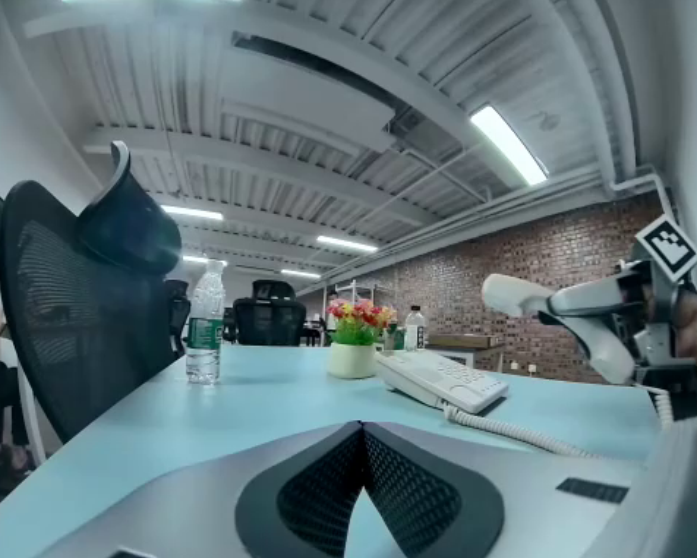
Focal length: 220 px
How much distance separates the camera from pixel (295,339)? ~4.6 ft
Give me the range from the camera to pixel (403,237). ~14.2 ft
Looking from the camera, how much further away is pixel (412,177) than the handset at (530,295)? ~9.5 ft
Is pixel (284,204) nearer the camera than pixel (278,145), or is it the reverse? pixel (278,145)
